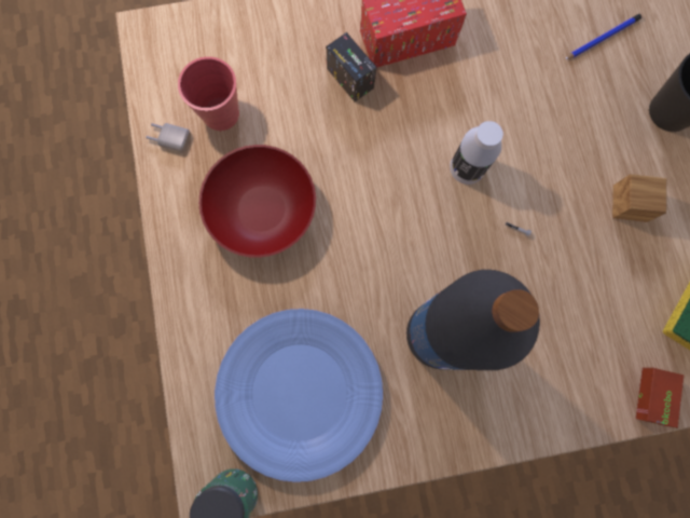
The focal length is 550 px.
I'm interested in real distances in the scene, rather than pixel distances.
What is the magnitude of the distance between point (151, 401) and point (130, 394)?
54 millimetres

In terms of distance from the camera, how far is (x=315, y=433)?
679 mm

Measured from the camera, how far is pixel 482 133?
25.25 inches

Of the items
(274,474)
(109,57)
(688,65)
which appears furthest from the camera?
(109,57)

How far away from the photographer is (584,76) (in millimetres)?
781

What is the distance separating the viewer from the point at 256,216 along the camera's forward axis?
730mm

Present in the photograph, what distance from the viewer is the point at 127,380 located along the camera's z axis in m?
1.358

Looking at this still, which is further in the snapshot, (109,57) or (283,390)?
(109,57)

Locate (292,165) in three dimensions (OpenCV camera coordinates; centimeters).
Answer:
(-6.8, -12.1, 71.5)

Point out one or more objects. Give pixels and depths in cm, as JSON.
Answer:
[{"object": "box", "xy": [409, 27], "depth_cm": 71.0}]

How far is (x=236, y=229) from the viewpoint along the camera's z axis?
72.3cm

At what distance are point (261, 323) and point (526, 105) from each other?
0.470 metres

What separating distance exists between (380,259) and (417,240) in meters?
0.057

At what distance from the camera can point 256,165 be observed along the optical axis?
729 mm

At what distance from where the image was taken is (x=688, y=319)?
2.258ft

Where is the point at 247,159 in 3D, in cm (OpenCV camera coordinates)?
(-12.8, -13.1, 72.1)

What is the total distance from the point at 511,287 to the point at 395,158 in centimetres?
35.2

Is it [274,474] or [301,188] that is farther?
[301,188]
